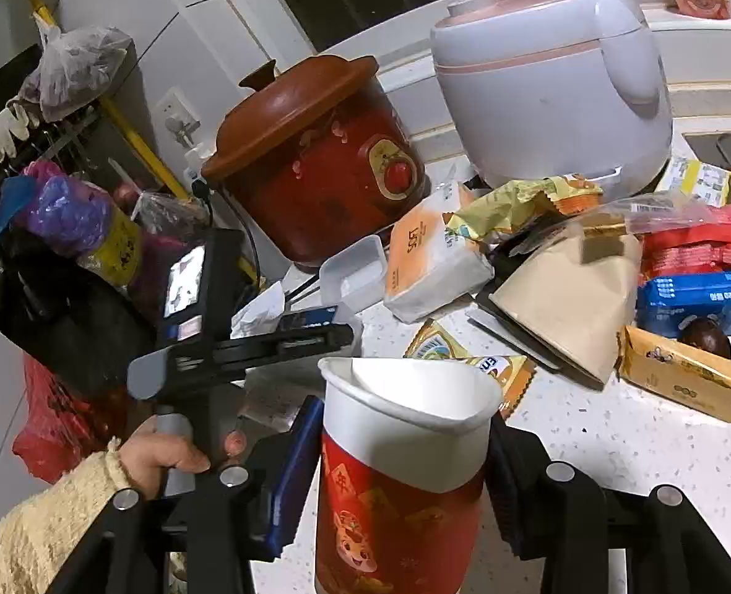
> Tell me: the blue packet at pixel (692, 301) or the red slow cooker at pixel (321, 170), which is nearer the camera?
Pretty sure it's the blue packet.
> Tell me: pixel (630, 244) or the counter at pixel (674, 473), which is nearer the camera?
Pretty sure it's the counter at pixel (674, 473).
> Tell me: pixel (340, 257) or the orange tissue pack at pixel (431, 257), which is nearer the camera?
Pretty sure it's the orange tissue pack at pixel (431, 257).
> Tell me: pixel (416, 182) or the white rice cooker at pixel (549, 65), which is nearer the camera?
Pretty sure it's the white rice cooker at pixel (549, 65).
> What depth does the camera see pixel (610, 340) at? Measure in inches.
7 inches, roughly.
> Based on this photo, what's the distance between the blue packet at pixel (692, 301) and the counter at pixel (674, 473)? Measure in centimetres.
I get 10 centimetres.
